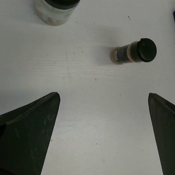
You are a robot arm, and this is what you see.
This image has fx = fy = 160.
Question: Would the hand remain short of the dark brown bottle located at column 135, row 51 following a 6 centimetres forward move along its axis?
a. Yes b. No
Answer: a. Yes

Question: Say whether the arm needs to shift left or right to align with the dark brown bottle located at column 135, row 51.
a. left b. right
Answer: b. right

